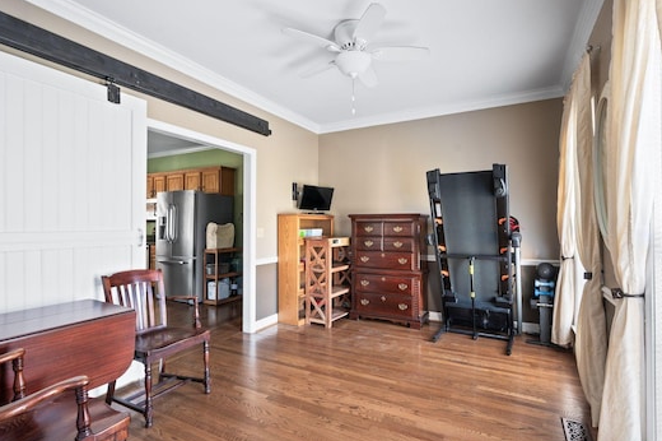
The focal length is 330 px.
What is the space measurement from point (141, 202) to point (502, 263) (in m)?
3.43

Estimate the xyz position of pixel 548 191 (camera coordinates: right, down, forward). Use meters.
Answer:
(2.51, -0.33, 3.76)

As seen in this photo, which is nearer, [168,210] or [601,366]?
[601,366]

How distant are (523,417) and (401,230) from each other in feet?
7.59

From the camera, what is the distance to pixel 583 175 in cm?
209

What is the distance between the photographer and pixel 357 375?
280cm

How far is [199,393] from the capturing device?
8.32 feet

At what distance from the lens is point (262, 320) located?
4.15 m

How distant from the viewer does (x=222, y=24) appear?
100 inches

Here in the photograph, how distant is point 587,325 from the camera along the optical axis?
205 centimetres

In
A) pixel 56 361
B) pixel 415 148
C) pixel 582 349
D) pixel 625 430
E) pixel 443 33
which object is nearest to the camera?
pixel 625 430

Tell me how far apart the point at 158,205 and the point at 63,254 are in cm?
364

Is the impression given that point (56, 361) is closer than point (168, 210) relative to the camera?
Yes

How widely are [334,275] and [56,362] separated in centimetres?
324

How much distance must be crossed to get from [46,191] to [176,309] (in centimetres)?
342

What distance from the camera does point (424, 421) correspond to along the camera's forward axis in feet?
6.95

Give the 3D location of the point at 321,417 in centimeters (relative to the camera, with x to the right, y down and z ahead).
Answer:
(-6, 130, 219)

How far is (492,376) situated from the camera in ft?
8.91

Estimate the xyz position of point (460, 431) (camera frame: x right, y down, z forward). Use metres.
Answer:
(0.79, 1.29, 2.01)

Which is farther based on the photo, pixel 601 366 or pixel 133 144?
pixel 133 144

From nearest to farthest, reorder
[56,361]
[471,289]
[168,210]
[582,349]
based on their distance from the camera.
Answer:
1. [56,361]
2. [582,349]
3. [471,289]
4. [168,210]

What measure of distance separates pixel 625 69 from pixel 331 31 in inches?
77.0

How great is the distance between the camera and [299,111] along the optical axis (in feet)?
14.8
